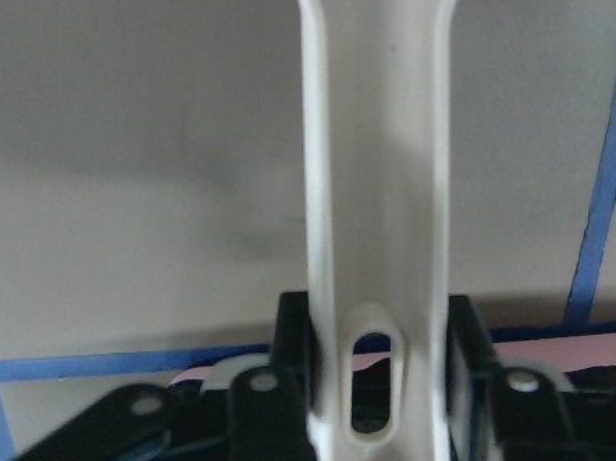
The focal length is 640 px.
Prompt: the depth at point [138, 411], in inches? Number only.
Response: 4.0

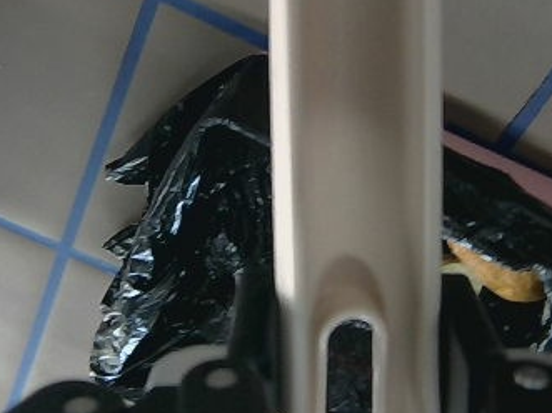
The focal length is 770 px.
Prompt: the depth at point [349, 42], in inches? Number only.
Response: 5.3

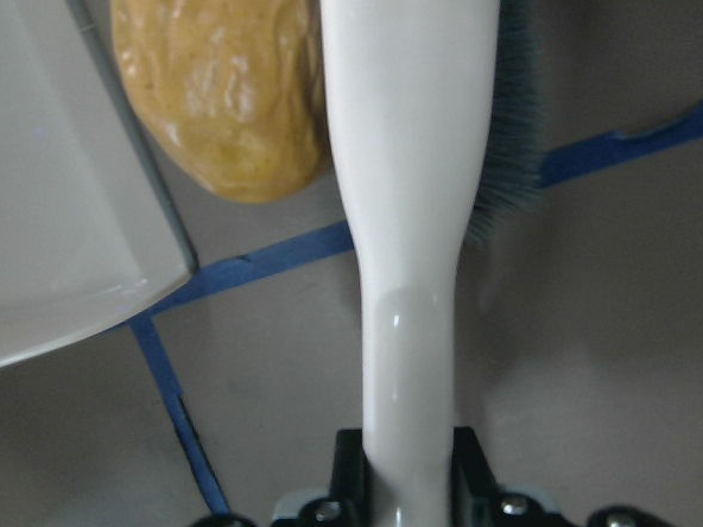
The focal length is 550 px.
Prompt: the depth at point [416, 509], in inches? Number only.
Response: 5.4

